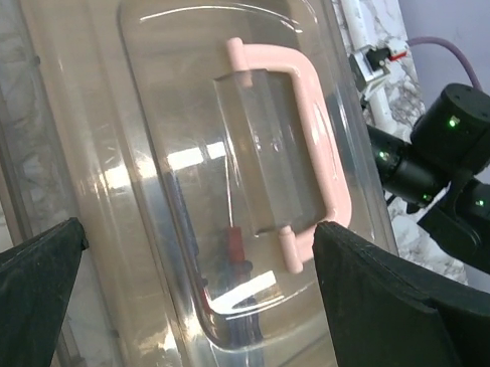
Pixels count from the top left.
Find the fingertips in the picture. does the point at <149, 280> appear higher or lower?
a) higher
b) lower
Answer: b
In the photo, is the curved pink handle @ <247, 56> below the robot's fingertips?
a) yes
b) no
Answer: b
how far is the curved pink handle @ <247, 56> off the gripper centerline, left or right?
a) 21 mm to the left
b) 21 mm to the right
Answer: b
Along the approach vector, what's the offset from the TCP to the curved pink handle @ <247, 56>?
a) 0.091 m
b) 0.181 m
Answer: a
